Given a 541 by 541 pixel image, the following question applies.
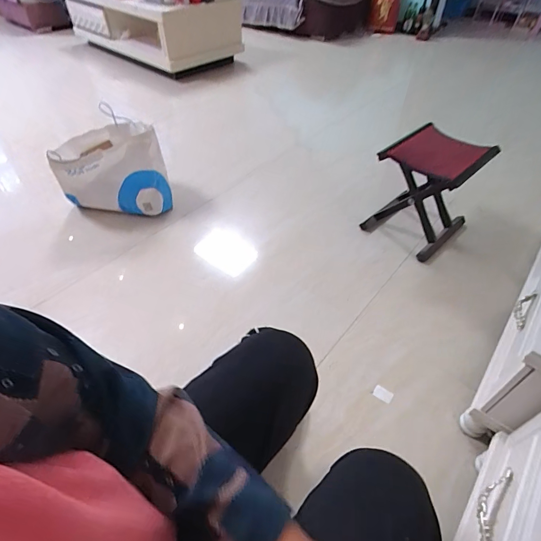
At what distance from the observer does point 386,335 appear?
41.27 inches

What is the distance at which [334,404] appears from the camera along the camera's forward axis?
91.9 centimetres

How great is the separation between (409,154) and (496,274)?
0.52m

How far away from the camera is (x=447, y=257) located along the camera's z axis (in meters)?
1.28

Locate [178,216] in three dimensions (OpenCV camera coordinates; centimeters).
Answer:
(-38.8, -22.5, 148.9)

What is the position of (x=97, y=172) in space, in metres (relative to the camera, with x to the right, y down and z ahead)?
(-0.661, -0.375, 1.357)

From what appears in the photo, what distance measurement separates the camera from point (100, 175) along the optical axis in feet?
4.47

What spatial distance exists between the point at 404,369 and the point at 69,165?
1.34m

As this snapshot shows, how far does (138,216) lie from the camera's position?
1461mm

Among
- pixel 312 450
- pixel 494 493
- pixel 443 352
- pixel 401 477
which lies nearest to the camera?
pixel 401 477

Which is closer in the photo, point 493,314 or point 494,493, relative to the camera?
point 494,493

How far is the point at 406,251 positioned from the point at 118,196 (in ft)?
3.70

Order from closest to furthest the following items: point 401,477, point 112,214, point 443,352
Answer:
1. point 401,477
2. point 443,352
3. point 112,214

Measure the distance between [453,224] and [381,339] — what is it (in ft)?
2.02

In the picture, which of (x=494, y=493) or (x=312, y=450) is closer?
(x=494, y=493)

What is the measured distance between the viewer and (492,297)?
3.788 feet

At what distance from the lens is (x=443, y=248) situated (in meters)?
1.30

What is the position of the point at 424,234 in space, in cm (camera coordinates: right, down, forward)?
(57.9, -13.4, 132.9)

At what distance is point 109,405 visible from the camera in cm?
30.4

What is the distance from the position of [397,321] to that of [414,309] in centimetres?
8.8

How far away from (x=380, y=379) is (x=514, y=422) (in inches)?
12.02

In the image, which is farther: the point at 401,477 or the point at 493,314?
the point at 493,314

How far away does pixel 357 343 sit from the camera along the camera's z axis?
3.369 feet
